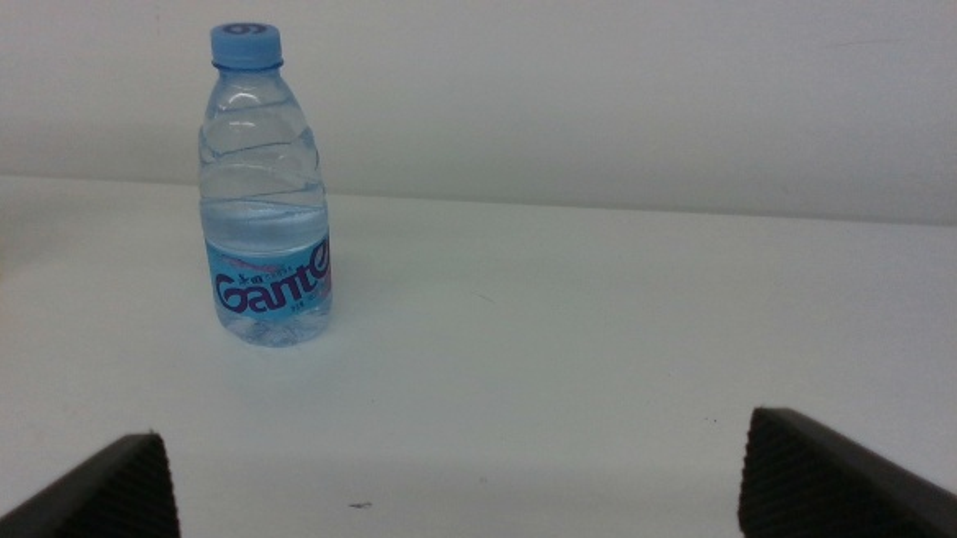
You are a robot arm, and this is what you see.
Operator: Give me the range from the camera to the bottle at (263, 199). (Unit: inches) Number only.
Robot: 14.4
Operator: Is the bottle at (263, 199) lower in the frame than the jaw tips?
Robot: no
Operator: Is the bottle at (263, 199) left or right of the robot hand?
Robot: left
